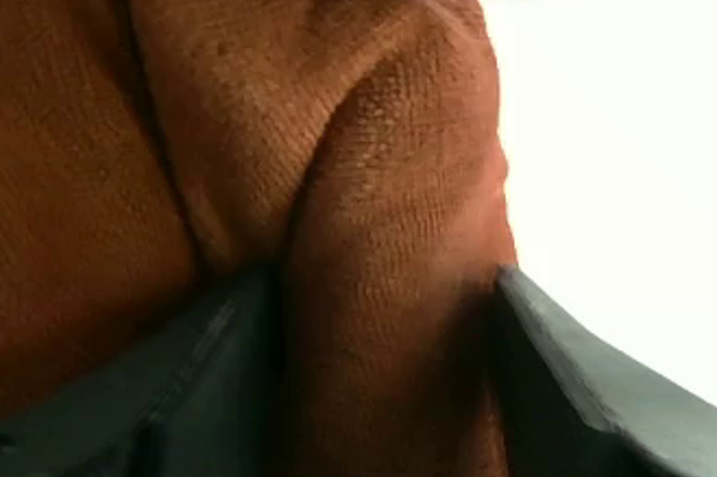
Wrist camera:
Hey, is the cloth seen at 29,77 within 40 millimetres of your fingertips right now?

no

